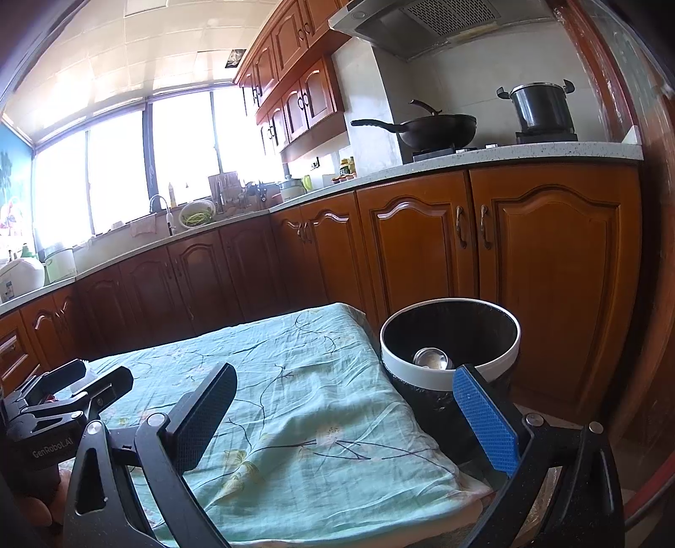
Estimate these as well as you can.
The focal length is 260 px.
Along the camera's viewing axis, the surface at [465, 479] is 16cm out.
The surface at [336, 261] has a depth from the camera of 119cm.
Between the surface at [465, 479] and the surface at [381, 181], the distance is 82cm.
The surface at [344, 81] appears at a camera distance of 109cm.
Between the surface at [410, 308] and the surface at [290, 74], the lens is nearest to the surface at [410, 308].
